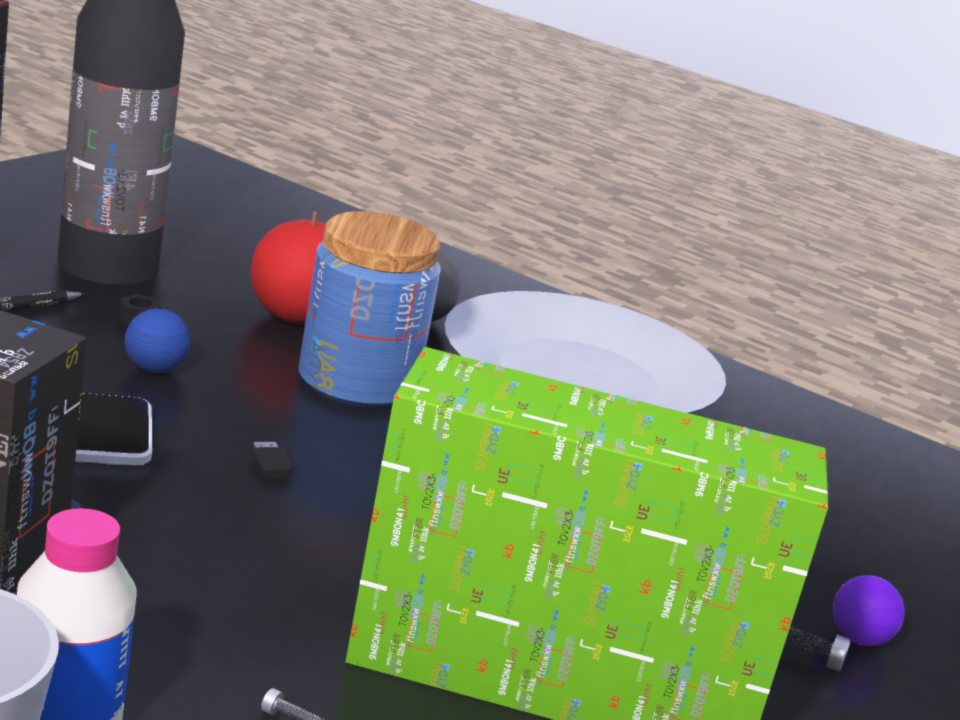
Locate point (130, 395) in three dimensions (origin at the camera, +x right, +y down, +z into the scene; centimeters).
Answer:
(-22.5, 2.3, 99.4)

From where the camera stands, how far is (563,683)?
0.756m

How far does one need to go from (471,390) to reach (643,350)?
48.4cm

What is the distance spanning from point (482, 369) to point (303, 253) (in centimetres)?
37.5

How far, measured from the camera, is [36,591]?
65.0 cm

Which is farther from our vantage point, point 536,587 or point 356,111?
point 356,111

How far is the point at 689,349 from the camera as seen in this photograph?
118.9 centimetres

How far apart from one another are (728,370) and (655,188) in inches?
111.37

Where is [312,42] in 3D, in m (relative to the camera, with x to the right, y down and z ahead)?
(-0.514, -0.975, 4.742)

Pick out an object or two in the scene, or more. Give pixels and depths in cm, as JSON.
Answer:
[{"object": "ball", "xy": [157, 340], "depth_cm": 100.4}, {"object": "plate", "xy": [587, 347], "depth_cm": 119.9}]

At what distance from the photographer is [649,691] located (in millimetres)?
749

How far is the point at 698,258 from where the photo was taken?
3.551m

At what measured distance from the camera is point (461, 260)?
133.4 centimetres

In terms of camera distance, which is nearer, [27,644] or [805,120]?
[27,644]

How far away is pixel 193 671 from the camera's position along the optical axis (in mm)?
748

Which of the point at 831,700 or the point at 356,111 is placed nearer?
the point at 831,700

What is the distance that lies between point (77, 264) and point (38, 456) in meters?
0.427

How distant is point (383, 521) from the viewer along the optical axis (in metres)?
0.741
